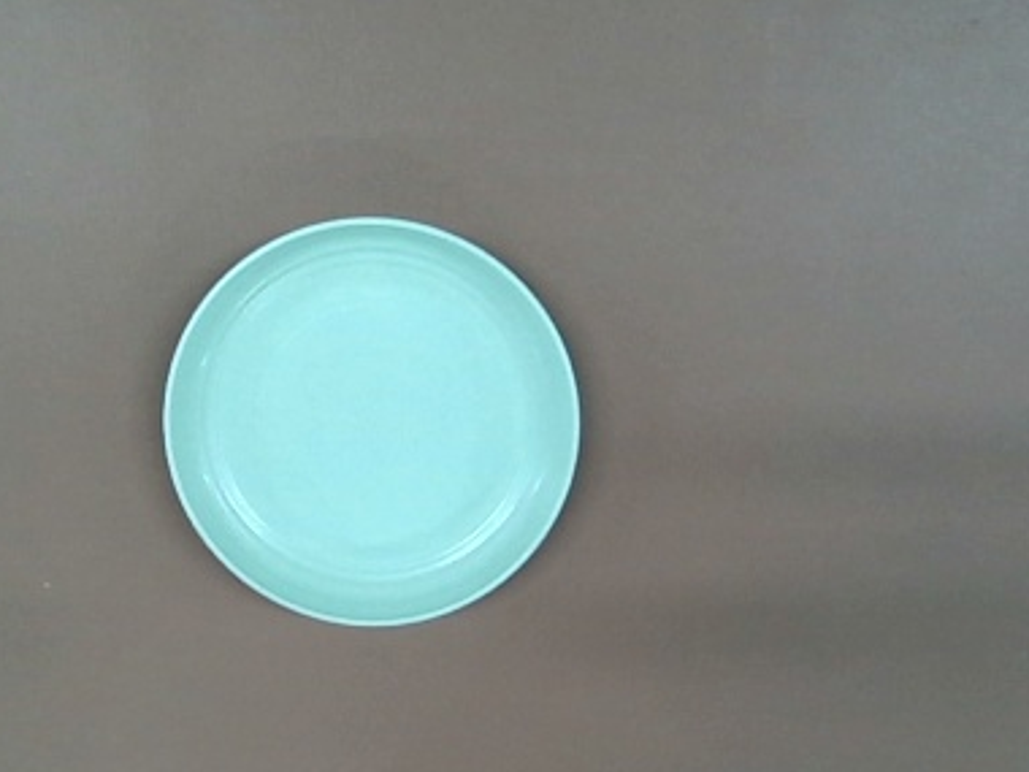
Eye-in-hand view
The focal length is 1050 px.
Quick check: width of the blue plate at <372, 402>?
19.7 centimetres
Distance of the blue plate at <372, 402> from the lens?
51.6 centimetres
